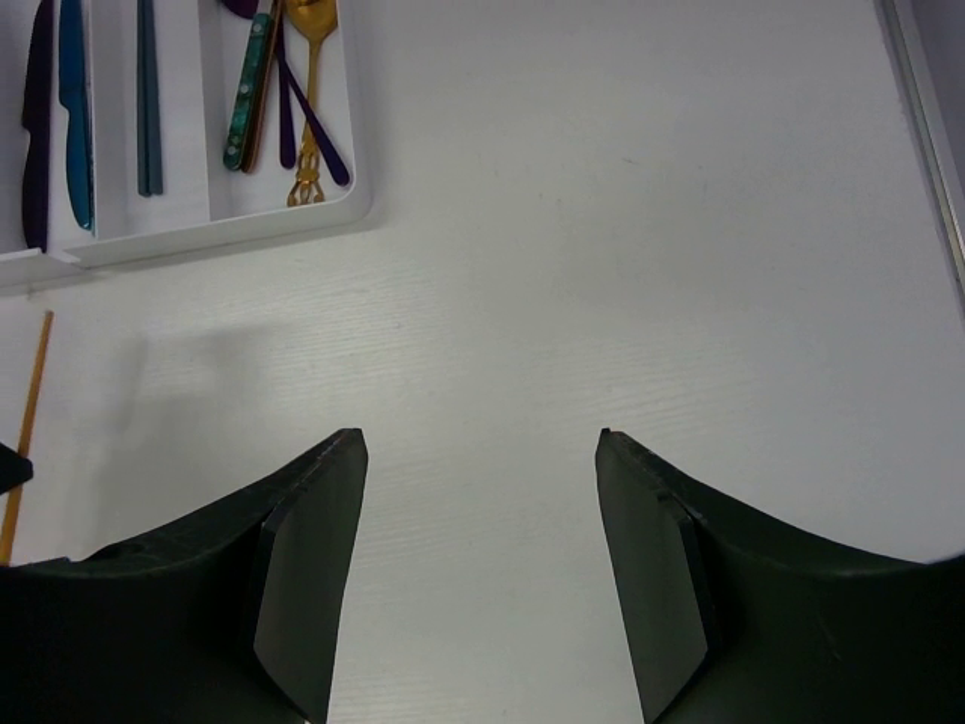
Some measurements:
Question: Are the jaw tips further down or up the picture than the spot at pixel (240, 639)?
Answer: In the picture, the jaw tips appear further up.

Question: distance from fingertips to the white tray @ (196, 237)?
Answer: About 33.0 cm from the white tray @ (196, 237).

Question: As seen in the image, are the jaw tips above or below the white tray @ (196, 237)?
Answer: The jaw tips appear below the white tray @ (196, 237) in the image.

